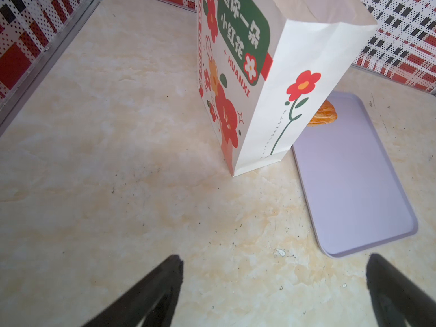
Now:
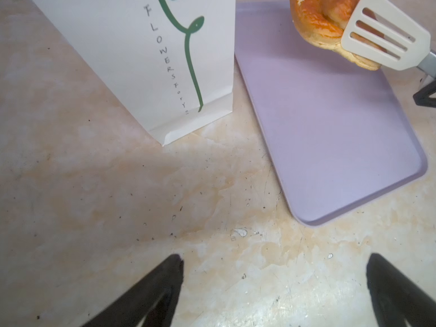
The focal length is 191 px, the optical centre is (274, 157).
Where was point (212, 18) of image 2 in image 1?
[305, 115]
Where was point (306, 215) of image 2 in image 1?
[328, 248]
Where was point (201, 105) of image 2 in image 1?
[270, 154]
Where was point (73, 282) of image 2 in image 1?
hidden
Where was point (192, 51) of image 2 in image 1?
[287, 127]
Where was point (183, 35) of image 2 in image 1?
[289, 121]
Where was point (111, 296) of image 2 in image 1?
[188, 282]
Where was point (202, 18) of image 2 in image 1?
[300, 114]
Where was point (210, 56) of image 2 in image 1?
[292, 130]
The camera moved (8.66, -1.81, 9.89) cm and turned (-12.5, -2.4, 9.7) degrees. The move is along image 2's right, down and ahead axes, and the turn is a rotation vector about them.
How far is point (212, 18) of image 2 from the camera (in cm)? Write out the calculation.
In image 1: (305, 115)
Lens distortion: small, but non-square pixels can throw off triangulation
Estimated depth ~ 14.6 cm
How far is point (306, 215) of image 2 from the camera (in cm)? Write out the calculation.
In image 1: (328, 248)
Lens distortion: small, but non-square pixels can throw off triangulation
Estimated depth ~ 26.6 cm
